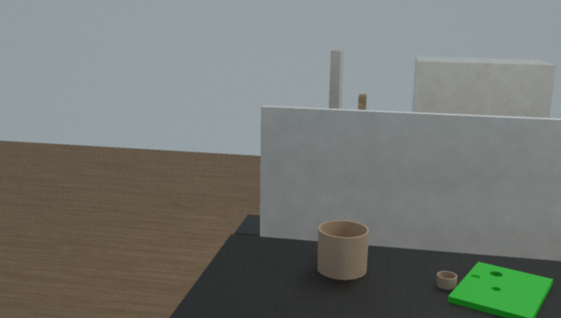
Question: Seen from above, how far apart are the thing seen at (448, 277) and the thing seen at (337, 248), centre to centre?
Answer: 7.3 in

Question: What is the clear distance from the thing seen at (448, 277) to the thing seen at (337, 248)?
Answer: 4.9 in

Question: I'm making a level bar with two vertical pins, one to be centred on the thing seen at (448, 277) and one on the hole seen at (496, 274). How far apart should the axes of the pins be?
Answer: 3.9 in

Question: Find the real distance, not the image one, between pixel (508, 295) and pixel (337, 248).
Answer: 11.5 in

